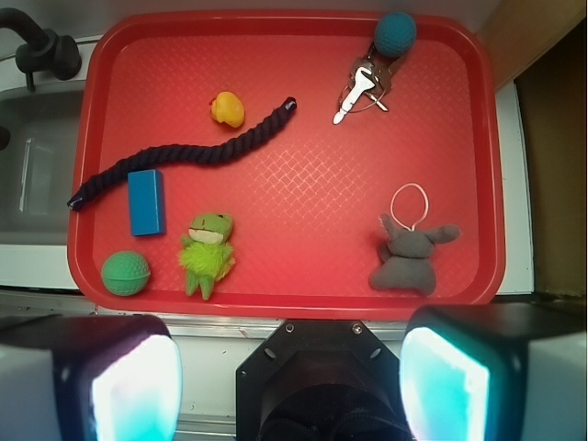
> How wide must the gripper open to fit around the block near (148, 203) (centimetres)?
roughly 3.3 cm
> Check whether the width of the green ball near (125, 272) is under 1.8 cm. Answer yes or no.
No
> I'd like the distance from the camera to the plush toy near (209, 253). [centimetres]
26.6 cm or so.
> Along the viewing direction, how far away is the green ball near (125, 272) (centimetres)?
It's roughly 26.4 cm from the lens.
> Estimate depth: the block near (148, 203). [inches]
That's 11.2 in.
